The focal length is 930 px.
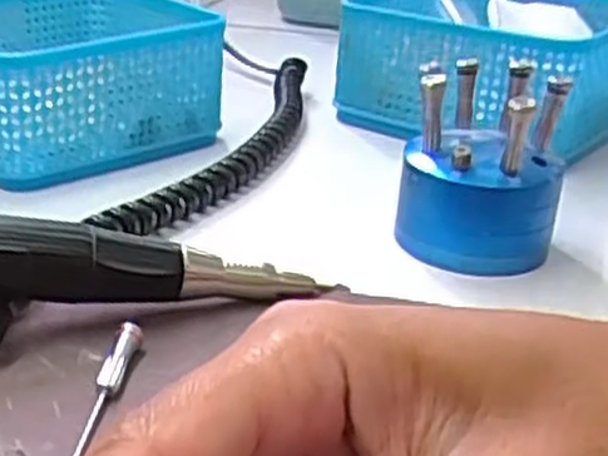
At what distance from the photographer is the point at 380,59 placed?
1.602ft

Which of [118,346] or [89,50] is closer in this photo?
[118,346]

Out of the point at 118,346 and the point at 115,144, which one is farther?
the point at 115,144

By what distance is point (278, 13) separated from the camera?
0.733 metres

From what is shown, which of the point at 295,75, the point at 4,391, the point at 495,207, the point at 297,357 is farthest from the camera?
the point at 295,75

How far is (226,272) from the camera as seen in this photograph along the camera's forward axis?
12.67 inches

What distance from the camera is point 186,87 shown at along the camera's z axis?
44.9cm

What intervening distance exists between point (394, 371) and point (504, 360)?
0.019 metres

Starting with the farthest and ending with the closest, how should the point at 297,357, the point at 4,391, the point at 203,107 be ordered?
1. the point at 203,107
2. the point at 4,391
3. the point at 297,357

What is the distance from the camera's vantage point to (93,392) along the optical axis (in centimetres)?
26.9

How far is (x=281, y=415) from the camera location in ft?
0.526

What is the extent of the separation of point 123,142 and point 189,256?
0.453ft

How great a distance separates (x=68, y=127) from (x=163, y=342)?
15.0 centimetres

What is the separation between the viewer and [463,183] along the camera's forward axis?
0.354 meters

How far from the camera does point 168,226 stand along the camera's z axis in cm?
37.8

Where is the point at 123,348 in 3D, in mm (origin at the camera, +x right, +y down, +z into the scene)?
(-56, 37, 284)

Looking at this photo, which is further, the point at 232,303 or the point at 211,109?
the point at 211,109

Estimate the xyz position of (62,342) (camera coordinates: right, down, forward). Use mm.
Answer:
(-78, 37, 295)

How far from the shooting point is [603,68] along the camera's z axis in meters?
0.462

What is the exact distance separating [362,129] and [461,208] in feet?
0.522

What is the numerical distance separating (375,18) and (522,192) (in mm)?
164

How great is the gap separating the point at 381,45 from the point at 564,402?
1.117 feet

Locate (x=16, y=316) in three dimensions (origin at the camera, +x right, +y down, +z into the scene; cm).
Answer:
(-9.7, 3.0, 30.8)
